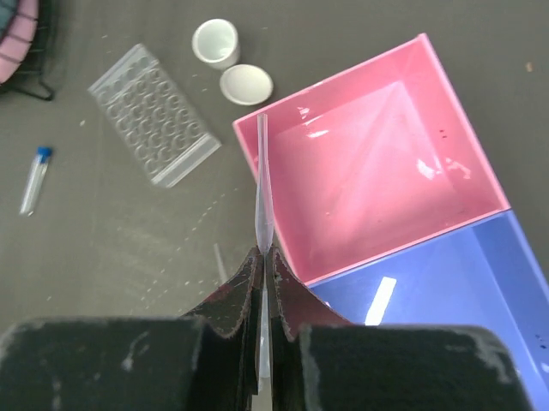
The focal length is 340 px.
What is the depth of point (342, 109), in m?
0.338
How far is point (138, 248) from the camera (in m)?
0.374
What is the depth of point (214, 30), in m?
0.337
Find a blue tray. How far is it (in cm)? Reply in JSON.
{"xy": [475, 274], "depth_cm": 30.9}
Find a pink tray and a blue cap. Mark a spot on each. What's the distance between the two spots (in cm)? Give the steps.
Pink tray: at (380, 167), depth ~ 32.9 cm
Blue cap: at (45, 151), depth ~ 39.3 cm
Gap across the image ~ 37.6 cm
Depth gap = 39.3 - 32.9 = 6.4 cm
Total distance = sqrt(gap across the image**2 + depth gap**2) = sqrt(37.6**2 + 6.4**2) = 38.1 cm
